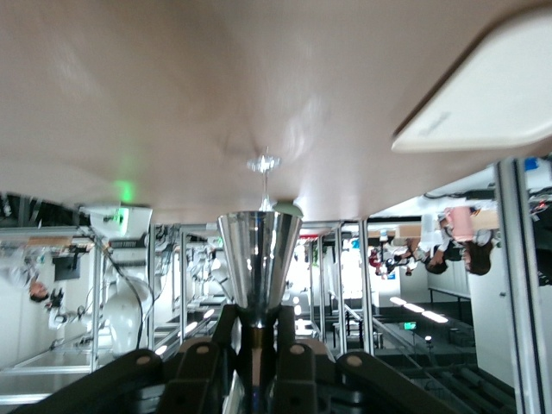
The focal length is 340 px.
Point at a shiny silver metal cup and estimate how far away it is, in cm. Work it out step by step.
Pixel: (260, 239)
Edge pixels: (260, 211), (260, 327)
Size in pixels = 327 - 211 = 116 px
True size ≈ 4.9 cm
Depth = focal length * true size / size in pixels = 340 * 4.9 / 116 = 14.4 cm
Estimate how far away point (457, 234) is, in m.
1.59
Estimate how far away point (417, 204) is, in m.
1.41
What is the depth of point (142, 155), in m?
0.57
